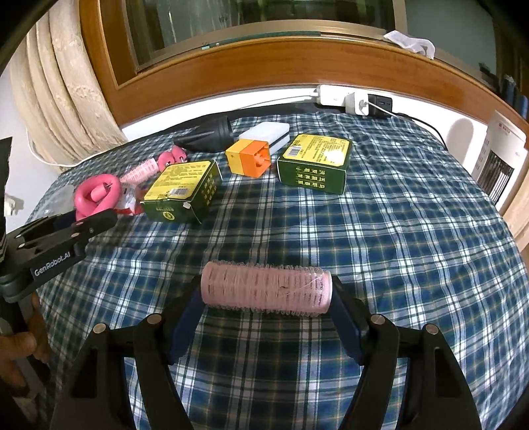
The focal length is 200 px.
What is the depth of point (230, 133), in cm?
26.1
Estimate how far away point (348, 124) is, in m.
0.310
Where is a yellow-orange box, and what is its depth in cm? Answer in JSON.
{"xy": [251, 159], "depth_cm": 21.1}
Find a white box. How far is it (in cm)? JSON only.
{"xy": [264, 132], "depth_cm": 24.7}
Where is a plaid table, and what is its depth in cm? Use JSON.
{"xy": [397, 232], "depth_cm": 15.2}
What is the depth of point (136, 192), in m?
0.192
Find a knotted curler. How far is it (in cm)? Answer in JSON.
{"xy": [96, 195], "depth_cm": 15.0}
